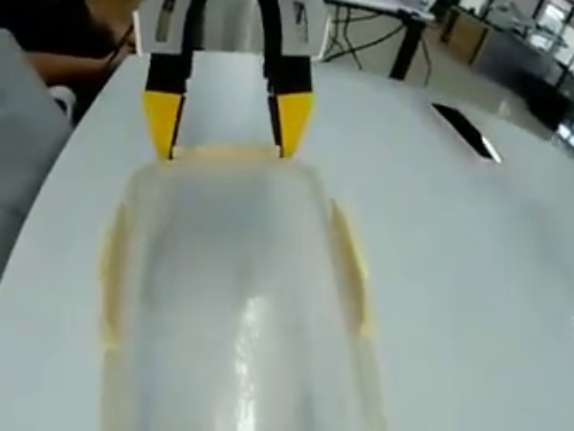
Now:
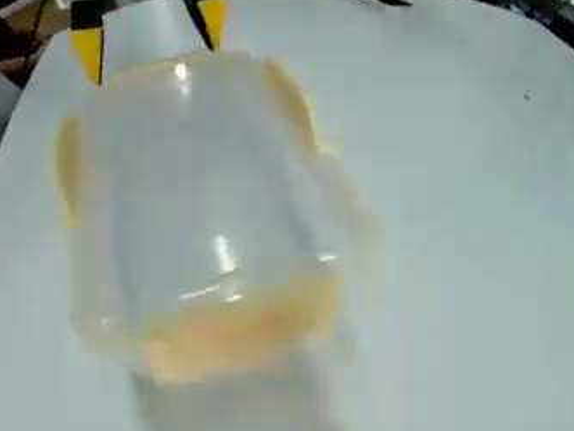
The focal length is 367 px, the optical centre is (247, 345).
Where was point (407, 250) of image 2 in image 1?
out of view
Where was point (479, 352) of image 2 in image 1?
out of view
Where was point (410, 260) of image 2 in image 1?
out of view
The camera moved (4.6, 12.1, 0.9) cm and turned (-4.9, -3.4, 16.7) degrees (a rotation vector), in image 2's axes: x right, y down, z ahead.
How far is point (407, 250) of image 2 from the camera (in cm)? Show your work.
Same point in image 1: out of view, so can't triangulate
Depth by eye ≈ 19.2 cm
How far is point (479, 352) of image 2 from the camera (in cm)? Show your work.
Same point in image 1: out of view, so can't triangulate
Depth by eye ≈ 16.9 cm
